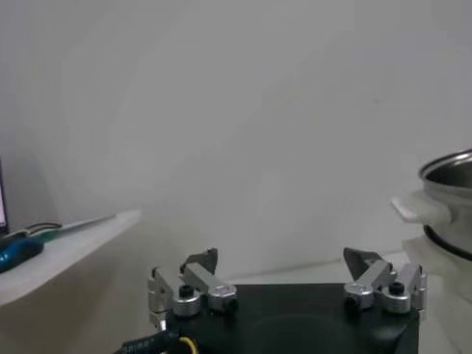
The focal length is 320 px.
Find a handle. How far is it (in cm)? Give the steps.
Location: (419, 209)
Edge pixels: (394, 207), (448, 207)
Size in the image = 448 − 394 = 54 px
True size ≈ 5.8 cm
Depth = focal length × true size / size in the image = 320 × 5.8 / 54 = 34.4 cm
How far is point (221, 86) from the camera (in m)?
0.65
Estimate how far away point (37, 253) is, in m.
0.43
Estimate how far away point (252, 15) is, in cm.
62.6
